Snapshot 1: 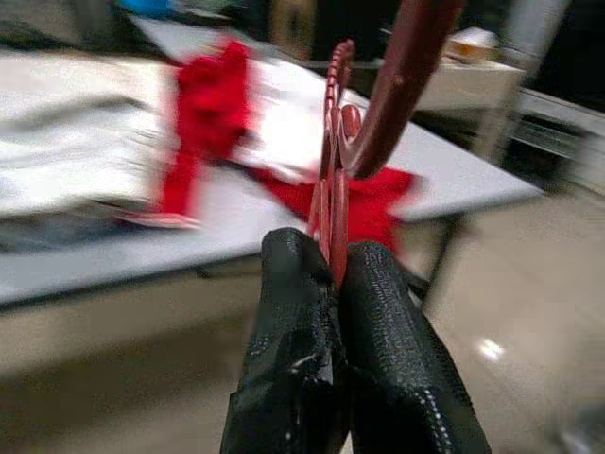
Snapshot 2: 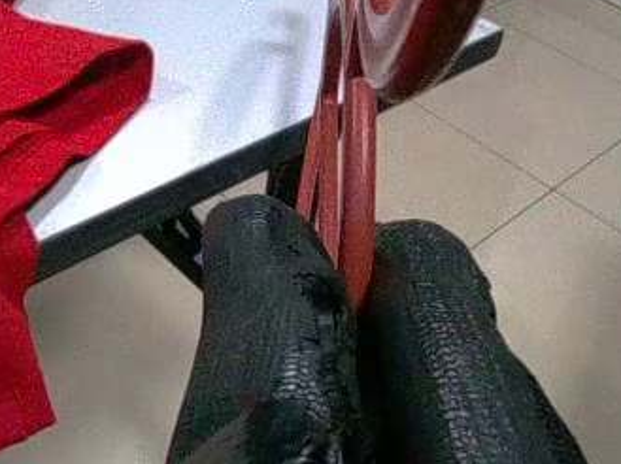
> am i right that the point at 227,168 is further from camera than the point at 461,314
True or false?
True.
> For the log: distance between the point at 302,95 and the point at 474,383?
23.3 cm.
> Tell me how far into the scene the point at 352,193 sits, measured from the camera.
8.2 cm.
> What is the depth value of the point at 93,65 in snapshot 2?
25.8 cm.
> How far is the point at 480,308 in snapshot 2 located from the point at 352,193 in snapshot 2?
1.8 cm.
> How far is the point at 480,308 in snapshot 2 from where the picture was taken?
7.5 cm.
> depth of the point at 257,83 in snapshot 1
50.7 cm.
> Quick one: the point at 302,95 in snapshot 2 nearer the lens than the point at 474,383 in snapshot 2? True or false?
False.
